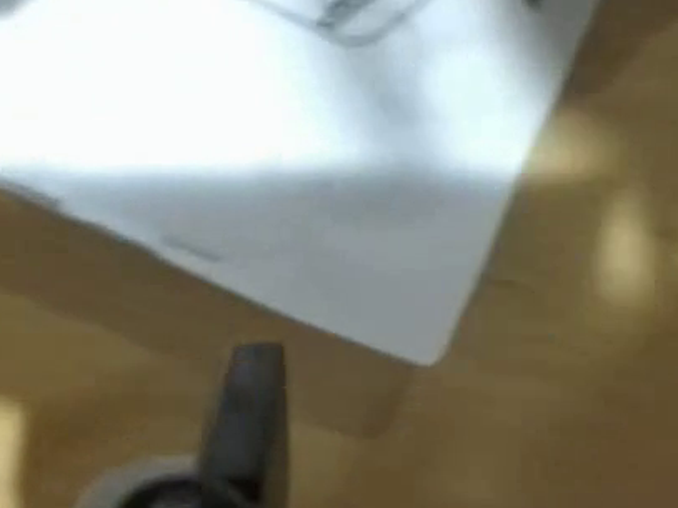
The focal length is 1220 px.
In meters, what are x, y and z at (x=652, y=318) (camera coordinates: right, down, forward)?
(0.068, 0.014, 0.261)

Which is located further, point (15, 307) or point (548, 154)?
point (15, 307)

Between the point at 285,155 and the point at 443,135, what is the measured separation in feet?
0.103

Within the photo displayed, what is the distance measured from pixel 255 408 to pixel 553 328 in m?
0.139

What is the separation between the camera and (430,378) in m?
0.270

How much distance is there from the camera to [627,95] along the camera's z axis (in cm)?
24.5

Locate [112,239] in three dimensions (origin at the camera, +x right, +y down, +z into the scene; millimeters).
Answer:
(-48, -3, 263)

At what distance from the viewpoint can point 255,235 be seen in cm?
24.5

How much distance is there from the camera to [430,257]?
0.252m

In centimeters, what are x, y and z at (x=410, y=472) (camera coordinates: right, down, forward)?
(1.7, 5.0, 27.9)

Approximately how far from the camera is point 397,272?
0.818 ft

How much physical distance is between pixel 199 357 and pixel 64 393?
0.032m

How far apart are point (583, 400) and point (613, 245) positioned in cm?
3.7

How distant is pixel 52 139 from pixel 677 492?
0.516 ft

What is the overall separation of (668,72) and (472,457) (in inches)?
3.79

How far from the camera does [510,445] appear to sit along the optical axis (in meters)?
0.275

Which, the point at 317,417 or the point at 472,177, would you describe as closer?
the point at 472,177

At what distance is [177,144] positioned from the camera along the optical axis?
0.244m

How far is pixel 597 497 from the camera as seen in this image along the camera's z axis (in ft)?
0.910

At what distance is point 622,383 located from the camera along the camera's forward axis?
267 mm
